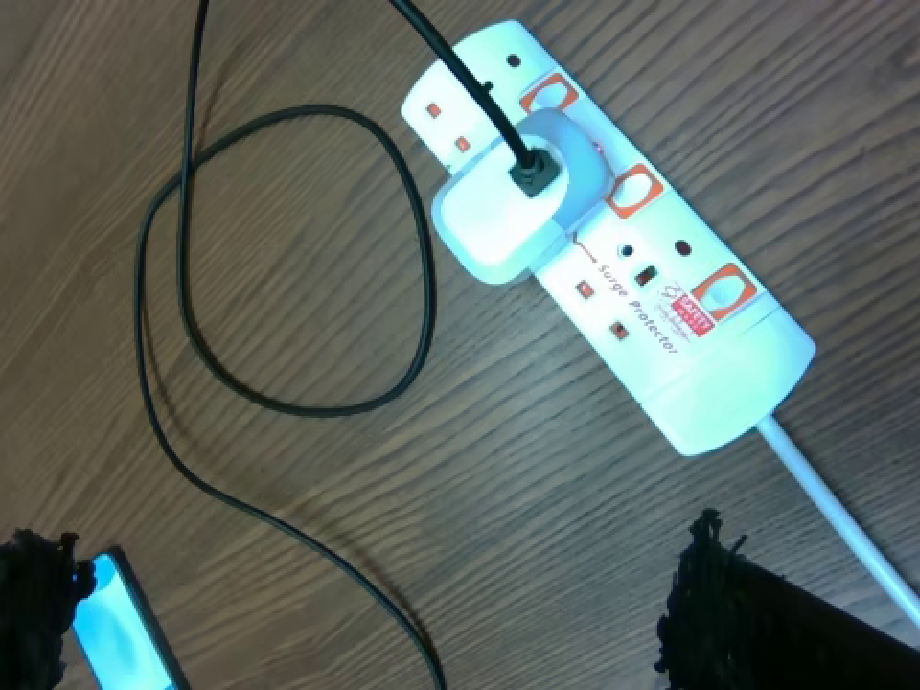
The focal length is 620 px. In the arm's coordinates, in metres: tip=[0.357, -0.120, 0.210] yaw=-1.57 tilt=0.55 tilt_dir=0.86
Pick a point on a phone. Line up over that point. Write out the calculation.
Phone: at (117, 629)
Spot straight below the gripper: (575, 383)
Error right in the picture ~ -0.301 m
Error up in the picture ~ -0.194 m
Picture right, in the arm's axes = (cos(yaw), sin(yaw)) = (cos(-1.57), sin(-1.57)) = (0.001, -1.000)
Picture up, in the arm's axes = (-sin(yaw), cos(yaw)) = (1.000, 0.001)
Move = error right * picture right + error up * picture up = -0.301 * (0.001, -1.000) + (-0.194) * (1.000, 0.001) = (-0.194, 0.301) m
New position = tip + move = (0.357, -0.120) + (-0.194, 0.301) = (0.163, 0.181) m
Length of the move = sqrt((-0.194)**2 + 0.301**2) = 0.358 m
Lined up before moving (within 0.02 m)? 0.358 >= 0.02, so no
